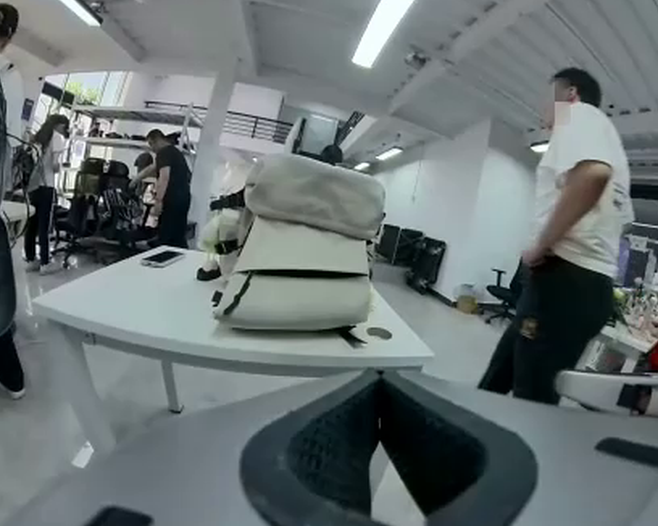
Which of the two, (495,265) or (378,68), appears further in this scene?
(495,265)

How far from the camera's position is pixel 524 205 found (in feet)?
9.636

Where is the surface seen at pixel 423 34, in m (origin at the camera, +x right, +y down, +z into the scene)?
(0.790, -2.160, 1.641)

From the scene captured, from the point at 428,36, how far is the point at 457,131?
2.011 meters

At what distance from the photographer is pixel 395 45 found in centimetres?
193.3

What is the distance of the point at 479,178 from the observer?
2.796 meters

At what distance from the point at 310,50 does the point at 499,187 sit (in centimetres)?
309.2

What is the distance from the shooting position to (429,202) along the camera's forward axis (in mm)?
3780

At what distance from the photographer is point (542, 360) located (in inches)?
20.21

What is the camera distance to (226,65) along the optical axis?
274.7 cm

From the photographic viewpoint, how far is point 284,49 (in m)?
2.420

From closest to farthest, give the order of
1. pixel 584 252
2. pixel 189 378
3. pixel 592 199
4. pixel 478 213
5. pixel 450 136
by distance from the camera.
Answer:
pixel 592 199, pixel 584 252, pixel 189 378, pixel 478 213, pixel 450 136

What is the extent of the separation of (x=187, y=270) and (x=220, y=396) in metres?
0.869

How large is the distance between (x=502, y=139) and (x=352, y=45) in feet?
7.888

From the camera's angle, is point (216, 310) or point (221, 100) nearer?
point (216, 310)

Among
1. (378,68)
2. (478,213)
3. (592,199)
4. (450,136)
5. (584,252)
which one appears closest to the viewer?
(592,199)

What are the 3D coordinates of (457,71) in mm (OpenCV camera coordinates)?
(1312, -2105, 1977)

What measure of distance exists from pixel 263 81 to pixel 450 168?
3.084 m

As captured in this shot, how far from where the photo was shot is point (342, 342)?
453 mm

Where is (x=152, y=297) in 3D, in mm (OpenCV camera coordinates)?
(-380, 75, 480)

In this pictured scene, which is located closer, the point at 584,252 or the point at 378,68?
the point at 584,252

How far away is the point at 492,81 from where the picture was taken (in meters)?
1.935

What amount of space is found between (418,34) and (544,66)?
1.280 meters
